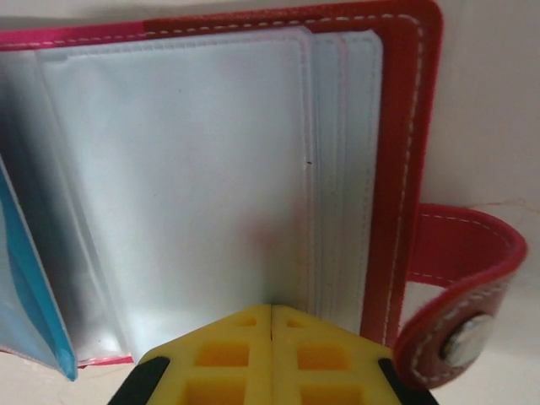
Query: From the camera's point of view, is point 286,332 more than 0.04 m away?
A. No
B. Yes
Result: B
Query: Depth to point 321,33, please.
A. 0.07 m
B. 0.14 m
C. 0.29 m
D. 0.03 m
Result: A
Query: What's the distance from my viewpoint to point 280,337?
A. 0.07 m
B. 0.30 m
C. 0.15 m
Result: A
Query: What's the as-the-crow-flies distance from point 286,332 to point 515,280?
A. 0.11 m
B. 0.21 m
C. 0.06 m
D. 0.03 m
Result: C
